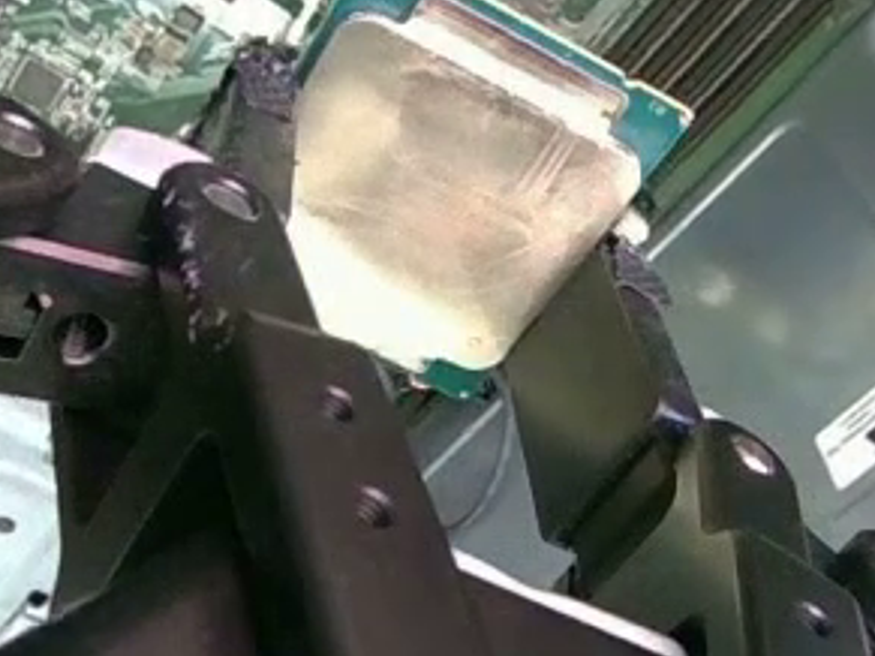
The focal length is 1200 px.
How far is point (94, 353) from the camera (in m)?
0.111
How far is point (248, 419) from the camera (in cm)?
8.3
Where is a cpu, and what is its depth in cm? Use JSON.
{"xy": [458, 185], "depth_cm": 14.8}
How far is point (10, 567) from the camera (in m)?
0.305
